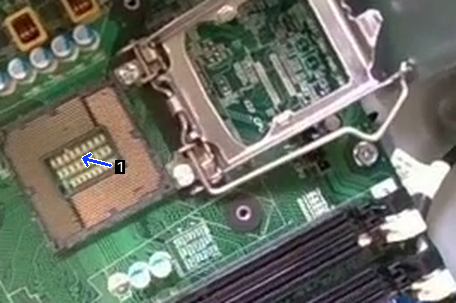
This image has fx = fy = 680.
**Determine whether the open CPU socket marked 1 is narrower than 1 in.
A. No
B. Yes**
A

